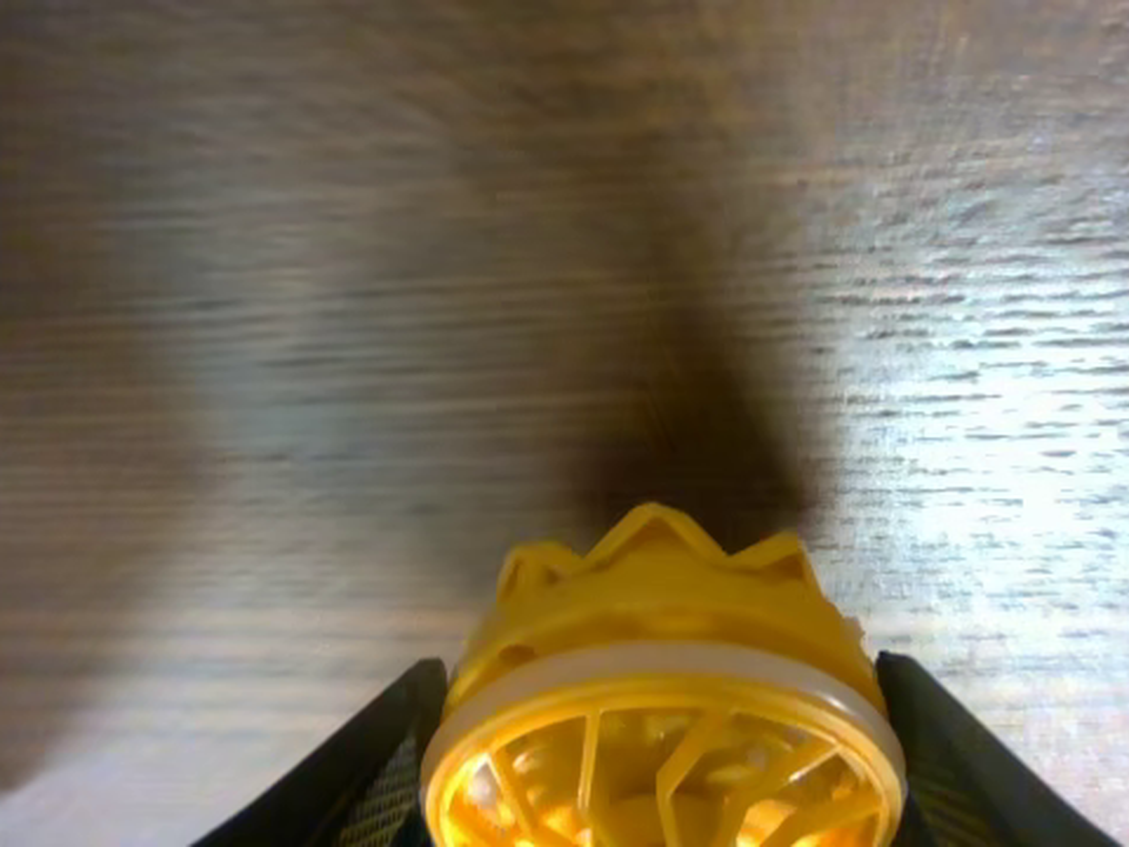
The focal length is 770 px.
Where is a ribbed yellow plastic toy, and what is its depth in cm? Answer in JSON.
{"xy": [664, 709], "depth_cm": 7.2}
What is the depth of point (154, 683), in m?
0.130
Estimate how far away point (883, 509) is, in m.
0.102
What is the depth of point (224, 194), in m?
0.079
